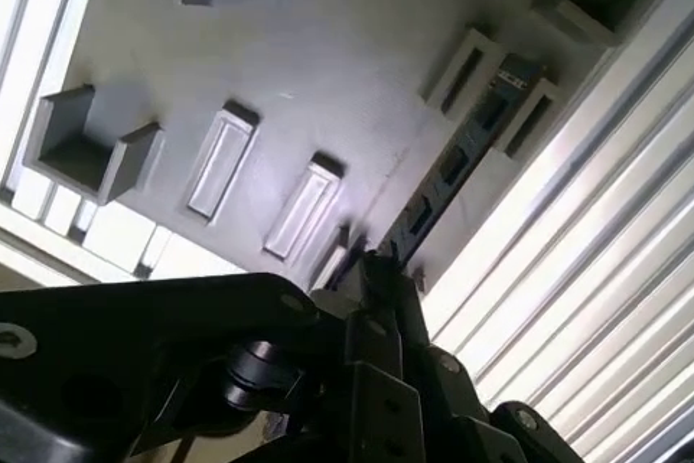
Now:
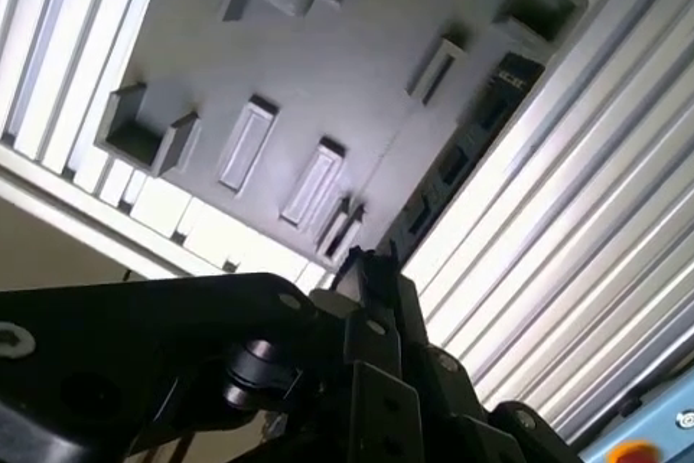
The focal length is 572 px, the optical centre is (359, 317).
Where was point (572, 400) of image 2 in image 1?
[614, 456]
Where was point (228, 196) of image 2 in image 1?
[199, 225]
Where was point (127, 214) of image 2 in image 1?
[79, 244]
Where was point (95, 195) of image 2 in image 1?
[40, 221]
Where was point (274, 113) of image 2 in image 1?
[255, 123]
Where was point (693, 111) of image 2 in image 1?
out of view
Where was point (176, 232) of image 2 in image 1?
[141, 265]
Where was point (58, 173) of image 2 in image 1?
out of view
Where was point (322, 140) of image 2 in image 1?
[315, 157]
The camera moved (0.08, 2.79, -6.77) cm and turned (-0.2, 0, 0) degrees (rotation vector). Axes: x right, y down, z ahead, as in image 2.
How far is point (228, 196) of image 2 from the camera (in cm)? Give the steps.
In image 1: (199, 225)
Lens distortion: small
Corrected for the turn = (199, 225) rotated by (0.2, 0, 0) degrees = (199, 223)
Parallax in x = 199 - 228 = -29 px
Pixels from centre = 199 - 359 = -160 px
Depth = (focal length · move right - pixels from centre · move ahead) / parallax = (572 · 0.08 - (-160) · (-6.77)) / (-29) = (45.76 - 1083.2) / (-29) = -1037.44 / (-29) = 35.8 cm
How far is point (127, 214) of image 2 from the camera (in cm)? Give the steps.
In image 1: (79, 244)
Lens distortion: small
Corrected for the turn = (79, 244) rotated by (0.2, 0, 0) degrees = (79, 242)
Parallax in x = 79 - 127 = -48 px
Pixels from centre = 79 - 359 = -280 px
Depth = (focal length · move right - pixels from centre · move ahead) / parallax = (572 · 0.08 - (-280) · (-6.77)) / (-48) = (45.76 - 1895.6) / (-48) = -1849.84 / (-48) = 38.5 cm
